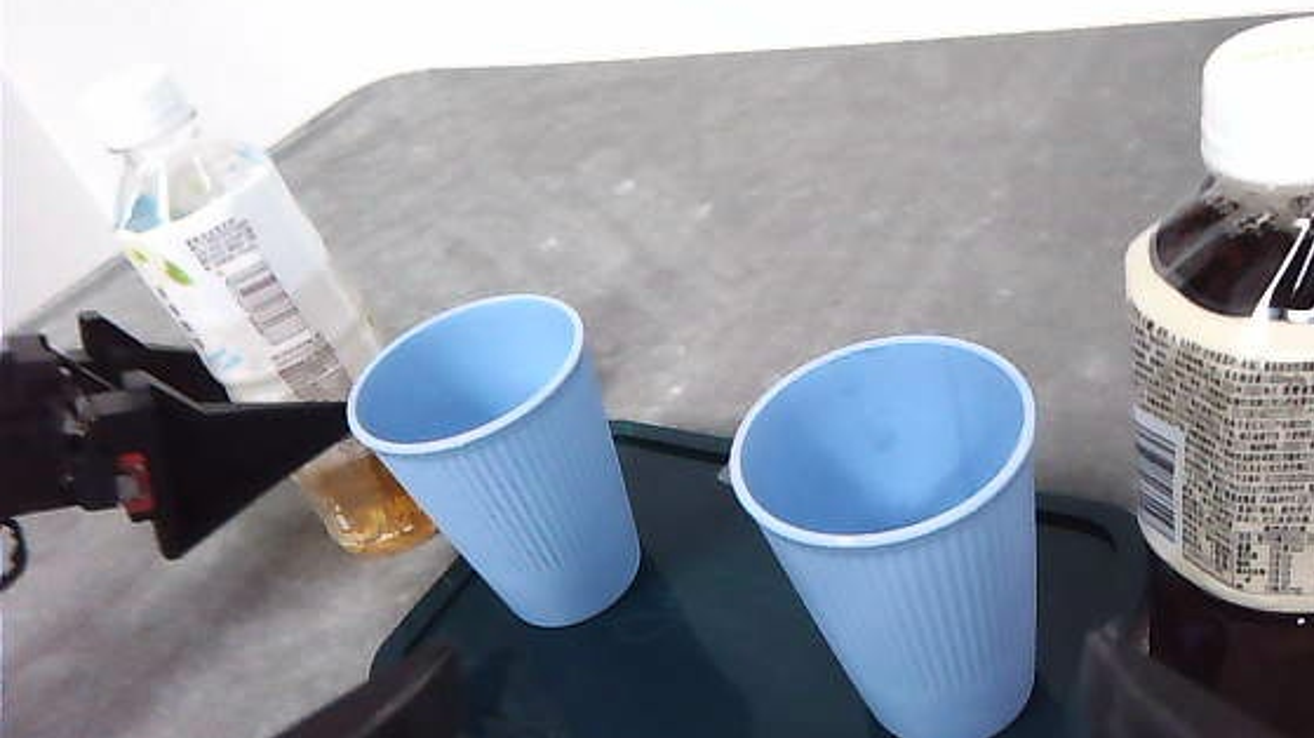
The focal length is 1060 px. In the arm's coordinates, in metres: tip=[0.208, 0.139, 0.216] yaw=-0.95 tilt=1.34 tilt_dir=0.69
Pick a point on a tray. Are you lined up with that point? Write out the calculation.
Tray: at (696, 708)
Going straight down, the gripper lands: below the picture
Offset right in the picture ≈ -0.082 m
Offset up in the picture ≈ 0.155 m
Picture right, in the arm's axes = (cos(yaw), sin(yaw)) = (cos(-0.95), sin(-0.95)) = (0.582, -0.813)
Picture up, in the arm's axes = (-sin(yaw), cos(yaw)) = (0.813, 0.582)
Move = offset right · picture right + offset up · picture up = -0.082 · (0.582, -0.813) + 0.155 · (0.813, 0.582) = (0.078, 0.157) m
Goal = tip + move = (0.208, 0.139) + (0.078, 0.157) = (0.286, 0.296) m
Distance to move = √(0.078² + 0.157²) = 0.175 m
Lined up (within 0.02 m)? 0.175 ≥ 0.02, so no
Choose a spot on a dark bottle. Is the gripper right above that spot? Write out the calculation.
Dark bottle: at (1303, 302)
Going straight down, the gripper lands: below the picture
Offset right in the picture ≈ 0.090 m
Offset up in the picture ≈ 0.079 m
Picture right, in the arm's axes = (cos(yaw), sin(yaw)) = (cos(-0.95), sin(-0.95)) = (0.582, -0.813)
Picture up, in the arm's axes = (-sin(yaw), cos(yaw)) = (0.813, 0.582)
Move = offset right · picture right + offset up · picture up = 0.090 · (0.582, -0.813) + 0.079 · (0.813, 0.582) = (0.117, -0.027) m
Goal = tip + move = (0.208, 0.139) + (0.117, -0.027) = (0.325, 0.112) m
Distance to move = √(0.117² + (-0.027)²) = 0.120 m
Lined up (within 0.02 m)? 0.120 ≥ 0.02, so no
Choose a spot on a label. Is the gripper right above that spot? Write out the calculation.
Label: at (238, 269)
Going straight down, the gripper lands: below the picture
Offset right in the picture ≈ -0.201 m
Offset up in the picture ≈ 0.251 m
Picture right, in the arm's axes = (cos(yaw), sin(yaw)) = (cos(-0.95), sin(-0.95)) = (0.582, -0.813)
Picture up, in the arm's axes = (-sin(yaw), cos(yaw)) = (0.813, 0.582)
Move = offset right · picture right + offset up · picture up = -0.201 · (0.582, -0.813) + 0.251 · (0.813, 0.582) = (0.087, 0.309) m
Goal = tip + move = (0.208, 0.139) + (0.087, 0.309) = (0.295, 0.448) m
Distance to move = √(0.087² + 0.309²) = 0.321 m
Lined up (within 0.02 m)? 0.321 ≥ 0.02, so no
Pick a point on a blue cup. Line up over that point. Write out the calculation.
Blue cup: at (885, 461)
Going straight down, the gripper lands: below the picture
Offset right in the picture ≈ 0.001 m
Offset up in the picture ≈ 0.181 m
Picture right, in the arm's axes = (cos(yaw), sin(yaw)) = (cos(-0.95), sin(-0.95)) = (0.582, -0.813)
Picture up, in the arm's axes = (-sin(yaw), cos(yaw)) = (0.813, 0.582)
Move = offset right · picture right + offset up · picture up = 0.001 · (0.582, -0.813) + 0.181 · (0.813, 0.582) = (0.148, 0.105) m
Goal = tip + move = (0.208, 0.139) + (0.148, 0.105) = (0.356, 0.244) m
Distance to move = √(0.148² + 0.105²) = 0.181 m
Lined up before the move (within 0.02 m)? 0.181 ≥ 0.02, so no
